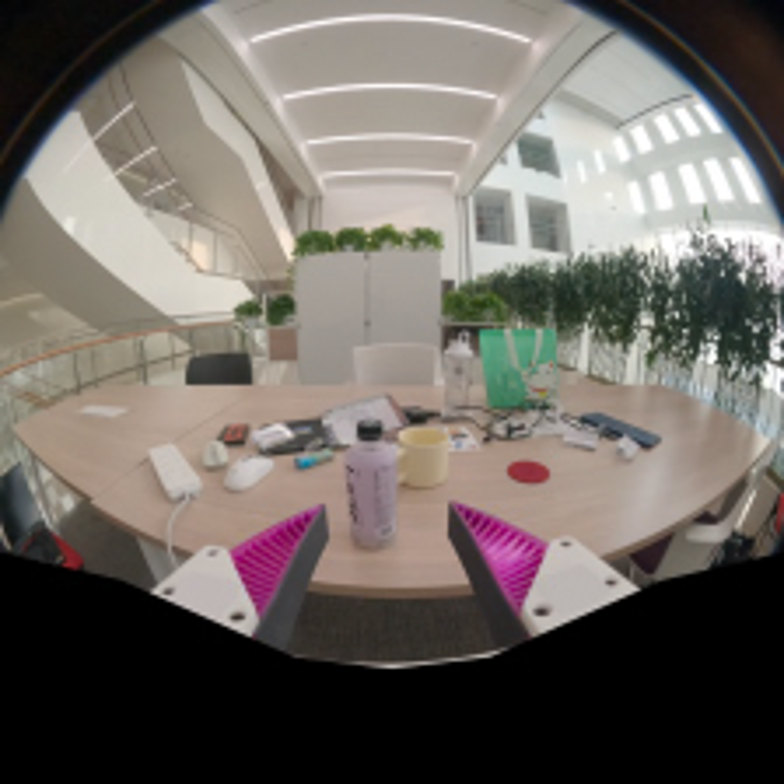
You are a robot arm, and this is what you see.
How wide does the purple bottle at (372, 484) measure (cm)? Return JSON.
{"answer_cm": 5.8}
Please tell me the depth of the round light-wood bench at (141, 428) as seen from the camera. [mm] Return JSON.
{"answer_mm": 739}
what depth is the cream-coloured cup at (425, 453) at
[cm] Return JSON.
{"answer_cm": 51.3}
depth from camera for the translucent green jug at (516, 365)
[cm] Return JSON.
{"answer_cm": 91.9}
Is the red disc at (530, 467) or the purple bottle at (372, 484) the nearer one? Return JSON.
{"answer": "purple bottle"}
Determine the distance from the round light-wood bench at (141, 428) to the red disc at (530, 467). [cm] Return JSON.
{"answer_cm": 112.5}
